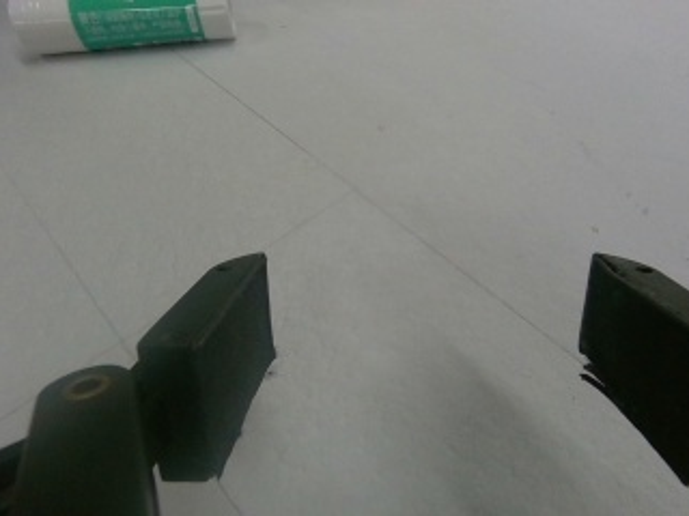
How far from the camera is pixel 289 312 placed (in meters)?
0.15

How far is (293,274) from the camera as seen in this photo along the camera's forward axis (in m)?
0.16

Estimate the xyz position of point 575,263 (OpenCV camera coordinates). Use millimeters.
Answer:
(80, 2, 154)

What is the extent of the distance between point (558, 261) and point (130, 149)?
0.17 metres

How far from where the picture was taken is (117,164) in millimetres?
193

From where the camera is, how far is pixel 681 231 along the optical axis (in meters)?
0.16

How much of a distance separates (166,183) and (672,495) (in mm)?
190

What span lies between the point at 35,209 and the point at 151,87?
80 mm

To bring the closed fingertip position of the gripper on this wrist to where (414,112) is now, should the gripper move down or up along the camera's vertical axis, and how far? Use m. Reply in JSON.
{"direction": "up", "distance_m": 0.071}

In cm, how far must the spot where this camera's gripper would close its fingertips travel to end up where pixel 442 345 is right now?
3.6

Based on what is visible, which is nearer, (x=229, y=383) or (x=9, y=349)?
(x=229, y=383)

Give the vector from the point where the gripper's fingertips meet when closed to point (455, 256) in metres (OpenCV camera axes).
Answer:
(0.020, -0.007, 0.047)

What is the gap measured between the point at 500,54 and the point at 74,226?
20.8 centimetres

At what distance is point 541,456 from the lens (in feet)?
0.39

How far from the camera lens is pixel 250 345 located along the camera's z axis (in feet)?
0.29

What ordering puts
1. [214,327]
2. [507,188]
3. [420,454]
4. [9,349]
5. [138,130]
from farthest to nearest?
1. [138,130]
2. [507,188]
3. [9,349]
4. [420,454]
5. [214,327]

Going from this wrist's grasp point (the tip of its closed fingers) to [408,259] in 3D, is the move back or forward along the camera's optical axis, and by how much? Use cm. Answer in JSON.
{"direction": "forward", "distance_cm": 4.7}

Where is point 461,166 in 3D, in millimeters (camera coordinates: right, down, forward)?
(47, -37, 185)

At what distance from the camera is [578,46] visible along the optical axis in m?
0.24

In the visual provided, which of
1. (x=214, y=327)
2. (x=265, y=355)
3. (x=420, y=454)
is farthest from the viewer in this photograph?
(x=420, y=454)

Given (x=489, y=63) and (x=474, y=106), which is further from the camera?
(x=489, y=63)

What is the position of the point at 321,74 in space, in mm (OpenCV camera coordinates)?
(-10, -89, 227)

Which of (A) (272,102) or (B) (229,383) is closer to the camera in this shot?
(B) (229,383)

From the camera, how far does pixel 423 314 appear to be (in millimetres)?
145

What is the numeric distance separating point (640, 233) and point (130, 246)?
7.12 inches

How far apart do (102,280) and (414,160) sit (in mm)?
120

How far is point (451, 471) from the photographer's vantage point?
0.12m
